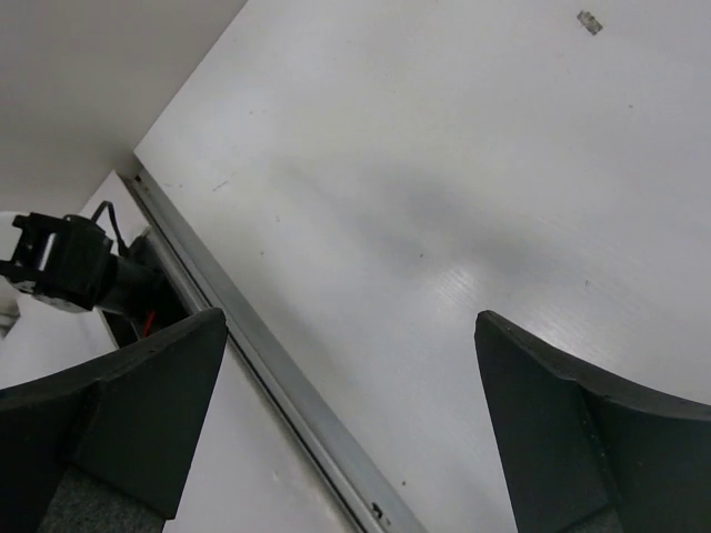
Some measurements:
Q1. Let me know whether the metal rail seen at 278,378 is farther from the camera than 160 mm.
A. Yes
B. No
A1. A

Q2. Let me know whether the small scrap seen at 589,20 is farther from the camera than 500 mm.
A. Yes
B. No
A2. B

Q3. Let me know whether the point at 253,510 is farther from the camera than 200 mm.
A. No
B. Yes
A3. B

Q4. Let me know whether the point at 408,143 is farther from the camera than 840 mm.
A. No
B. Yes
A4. A

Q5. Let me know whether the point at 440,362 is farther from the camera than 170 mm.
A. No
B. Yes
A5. B

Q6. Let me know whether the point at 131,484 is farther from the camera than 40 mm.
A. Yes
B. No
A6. A

